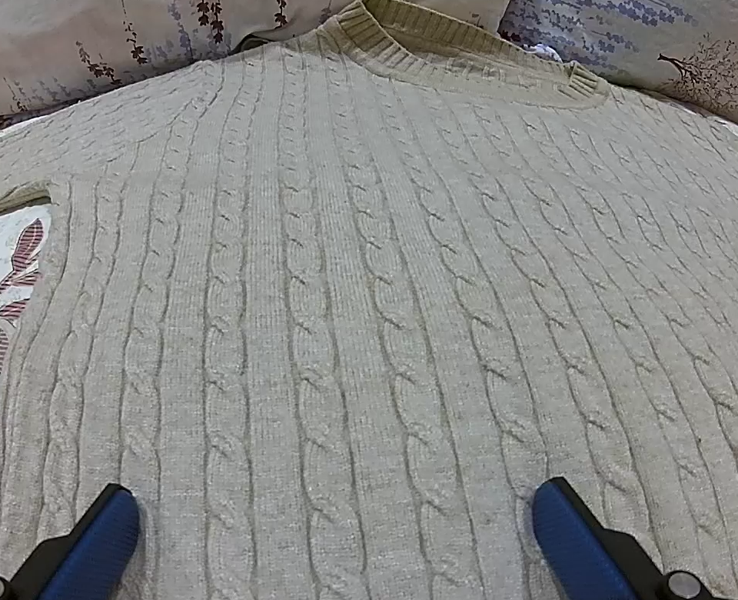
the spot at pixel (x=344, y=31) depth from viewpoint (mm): 313
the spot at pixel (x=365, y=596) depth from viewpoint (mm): 90
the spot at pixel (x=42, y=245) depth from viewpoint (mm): 178
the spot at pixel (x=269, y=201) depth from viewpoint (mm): 187
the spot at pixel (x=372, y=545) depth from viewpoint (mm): 99
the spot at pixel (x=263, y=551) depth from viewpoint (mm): 96
